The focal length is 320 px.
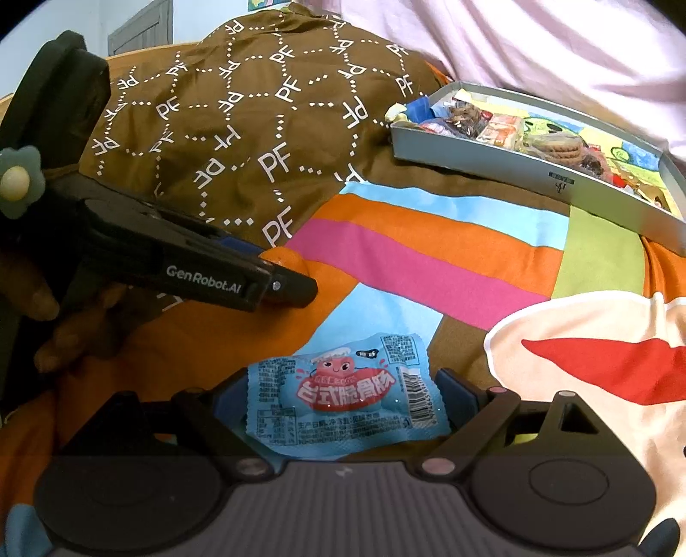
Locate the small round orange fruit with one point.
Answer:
[286,259]

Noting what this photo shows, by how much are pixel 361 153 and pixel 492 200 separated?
0.14 metres

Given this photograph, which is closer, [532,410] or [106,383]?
[532,410]

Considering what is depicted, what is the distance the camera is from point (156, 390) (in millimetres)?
139

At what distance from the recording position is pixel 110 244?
0.08 meters

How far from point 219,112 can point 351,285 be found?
0.846 feet

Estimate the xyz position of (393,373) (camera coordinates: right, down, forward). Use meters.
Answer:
(0.021, 0.033, 0.132)

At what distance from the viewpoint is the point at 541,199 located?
22.3 centimetres

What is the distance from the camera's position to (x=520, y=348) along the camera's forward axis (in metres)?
0.17

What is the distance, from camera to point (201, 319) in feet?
0.57

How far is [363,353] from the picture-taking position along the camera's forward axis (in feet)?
0.46

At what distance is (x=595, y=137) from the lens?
0.992ft

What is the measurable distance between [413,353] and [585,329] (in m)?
0.13

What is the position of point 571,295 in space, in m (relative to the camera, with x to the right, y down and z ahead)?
(0.154, -0.001, 0.178)

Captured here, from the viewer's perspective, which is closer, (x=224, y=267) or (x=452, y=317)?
(x=224, y=267)

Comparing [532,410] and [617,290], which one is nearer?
[532,410]

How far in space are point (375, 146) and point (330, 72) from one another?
10.8 cm

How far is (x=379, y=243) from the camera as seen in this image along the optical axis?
22.6cm

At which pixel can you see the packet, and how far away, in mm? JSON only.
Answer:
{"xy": [343, 396], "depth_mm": 125}
